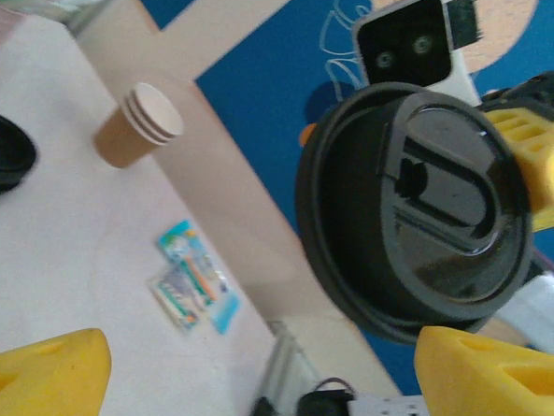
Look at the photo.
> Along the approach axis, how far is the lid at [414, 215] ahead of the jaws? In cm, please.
2.1 cm
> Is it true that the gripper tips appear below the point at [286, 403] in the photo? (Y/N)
N
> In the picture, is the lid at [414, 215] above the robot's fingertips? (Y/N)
Y
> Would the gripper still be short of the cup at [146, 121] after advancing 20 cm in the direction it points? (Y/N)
Y
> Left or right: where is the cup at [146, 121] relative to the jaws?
Left
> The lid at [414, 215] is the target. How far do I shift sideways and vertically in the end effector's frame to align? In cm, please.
4.2 cm to the right / 2.7 cm up
